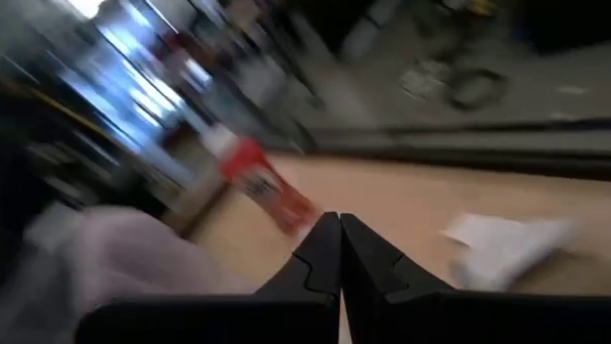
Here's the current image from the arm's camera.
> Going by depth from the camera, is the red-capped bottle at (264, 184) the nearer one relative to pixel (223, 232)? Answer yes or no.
yes
